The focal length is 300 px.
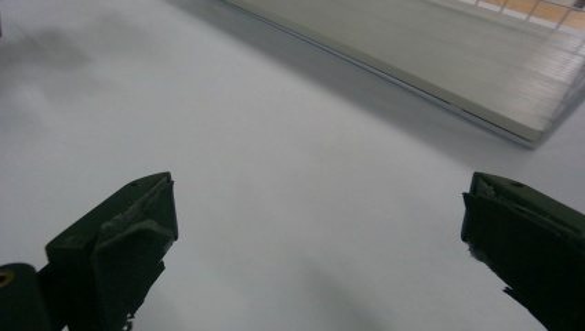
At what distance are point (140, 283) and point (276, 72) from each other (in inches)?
9.21

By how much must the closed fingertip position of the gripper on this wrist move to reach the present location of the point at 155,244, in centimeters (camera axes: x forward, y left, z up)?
(-3.6, 4.4, -1.4)

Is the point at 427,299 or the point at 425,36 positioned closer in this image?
the point at 427,299

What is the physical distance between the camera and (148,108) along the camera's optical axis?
9.71 inches

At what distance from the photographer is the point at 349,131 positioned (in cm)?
22.5

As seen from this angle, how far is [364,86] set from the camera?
0.851 ft

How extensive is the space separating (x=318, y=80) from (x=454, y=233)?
16.4 centimetres

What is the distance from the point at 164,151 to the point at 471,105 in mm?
229

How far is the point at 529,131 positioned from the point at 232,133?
0.687ft

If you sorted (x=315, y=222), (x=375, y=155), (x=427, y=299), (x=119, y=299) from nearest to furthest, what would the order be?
1. (x=119, y=299)
2. (x=427, y=299)
3. (x=315, y=222)
4. (x=375, y=155)

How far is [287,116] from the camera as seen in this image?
0.237 m

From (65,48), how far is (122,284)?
341 millimetres

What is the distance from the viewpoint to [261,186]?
19.6 cm

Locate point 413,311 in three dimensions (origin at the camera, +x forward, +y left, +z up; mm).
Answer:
(147, -60, -72)

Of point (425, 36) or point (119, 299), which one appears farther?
point (425, 36)

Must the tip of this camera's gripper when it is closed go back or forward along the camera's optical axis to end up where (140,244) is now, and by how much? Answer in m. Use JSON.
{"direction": "back", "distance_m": 0.043}

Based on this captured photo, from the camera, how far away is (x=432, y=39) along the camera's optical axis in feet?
0.908

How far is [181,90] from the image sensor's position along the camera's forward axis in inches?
10.25

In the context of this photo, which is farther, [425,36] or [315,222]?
[425,36]

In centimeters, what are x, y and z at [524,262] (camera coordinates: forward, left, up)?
(7.1, -5.6, -2.3)

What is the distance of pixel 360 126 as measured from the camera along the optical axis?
229 mm

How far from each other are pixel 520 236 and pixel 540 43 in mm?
290

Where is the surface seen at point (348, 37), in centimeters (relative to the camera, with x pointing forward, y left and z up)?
(28.0, -5.3, 11.9)

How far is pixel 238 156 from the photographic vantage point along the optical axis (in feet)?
0.698

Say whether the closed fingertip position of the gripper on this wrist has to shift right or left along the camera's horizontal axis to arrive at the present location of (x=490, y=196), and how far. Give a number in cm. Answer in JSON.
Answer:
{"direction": "right", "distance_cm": 4.5}

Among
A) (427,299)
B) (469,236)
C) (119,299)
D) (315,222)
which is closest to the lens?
(119,299)

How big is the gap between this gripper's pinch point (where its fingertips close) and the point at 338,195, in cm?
8.2
